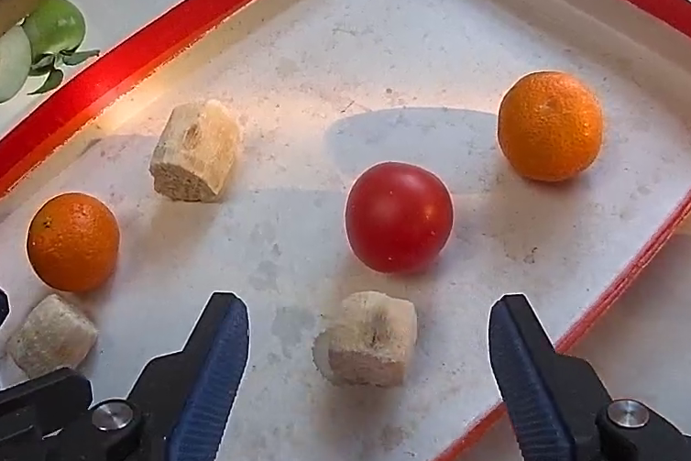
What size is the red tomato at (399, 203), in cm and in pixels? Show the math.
Physical span ≈ 3.2 cm
Opposite edges: (399, 162), (399, 273)
Apparent span = 273 - 162 = 111 px
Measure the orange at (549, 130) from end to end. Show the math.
Physical span ≈ 3.4 cm
Opposite edges: (547, 180), (553, 72)
Apparent span = √((553 - 547)² + (180 - 72)²) = 108 px
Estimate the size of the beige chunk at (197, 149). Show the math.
Physical span ≈ 3.9 cm
Opposite edges: (174, 199), (219, 102)
Apparent span = √((219 - 174)² + (199 - 102)²) = 107 px
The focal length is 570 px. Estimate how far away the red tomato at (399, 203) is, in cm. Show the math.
Depth = focal length × physical span / apparent span = 570 × 3.2 / 111 = 16.4 cm
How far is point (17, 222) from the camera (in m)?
0.221
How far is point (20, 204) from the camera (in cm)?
22.7
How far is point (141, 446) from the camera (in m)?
0.072
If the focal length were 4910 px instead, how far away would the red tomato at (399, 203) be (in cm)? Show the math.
Depth = focal length × physical span / apparent span = 4910 × 3.2 / 111 = 141.5 cm
